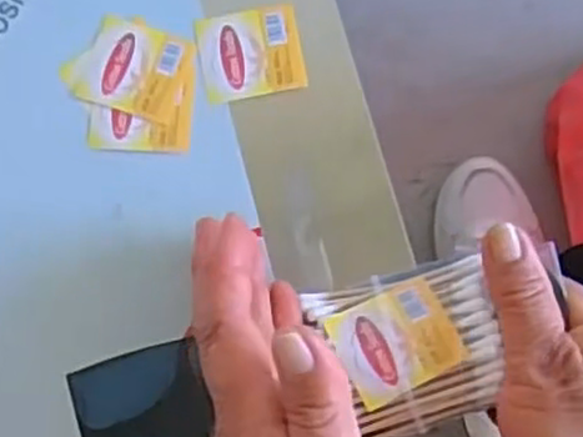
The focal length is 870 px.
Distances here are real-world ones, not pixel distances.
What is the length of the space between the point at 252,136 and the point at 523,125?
0.50 meters

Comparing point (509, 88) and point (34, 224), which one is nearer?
point (34, 224)

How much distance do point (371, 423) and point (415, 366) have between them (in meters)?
0.03

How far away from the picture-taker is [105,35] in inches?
15.13

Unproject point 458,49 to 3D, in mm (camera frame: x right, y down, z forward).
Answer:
(161, -162, 839)

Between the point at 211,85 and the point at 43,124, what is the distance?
0.07 m

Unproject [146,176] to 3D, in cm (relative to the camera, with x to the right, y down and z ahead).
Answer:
(-6.1, -1.8, 37.0)

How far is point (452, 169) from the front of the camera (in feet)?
2.67

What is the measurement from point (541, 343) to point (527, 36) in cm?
59.3

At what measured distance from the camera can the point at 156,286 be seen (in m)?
0.36

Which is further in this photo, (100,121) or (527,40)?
(527,40)

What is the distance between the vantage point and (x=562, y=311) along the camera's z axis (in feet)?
1.04

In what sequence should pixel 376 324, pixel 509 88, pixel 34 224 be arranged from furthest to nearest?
1. pixel 509 88
2. pixel 34 224
3. pixel 376 324

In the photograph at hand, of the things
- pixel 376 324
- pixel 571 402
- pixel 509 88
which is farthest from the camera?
pixel 509 88

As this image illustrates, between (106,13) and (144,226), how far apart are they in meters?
0.10

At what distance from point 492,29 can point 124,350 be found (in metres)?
0.60

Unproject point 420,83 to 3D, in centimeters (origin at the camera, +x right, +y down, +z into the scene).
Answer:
(12.1, -12.8, 82.4)

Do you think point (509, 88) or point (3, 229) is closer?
point (3, 229)

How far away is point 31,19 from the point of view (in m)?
0.39

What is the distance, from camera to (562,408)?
0.30m

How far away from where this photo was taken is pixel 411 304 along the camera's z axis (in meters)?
0.34

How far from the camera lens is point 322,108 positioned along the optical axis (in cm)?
37.3

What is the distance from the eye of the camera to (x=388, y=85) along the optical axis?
2.695 ft
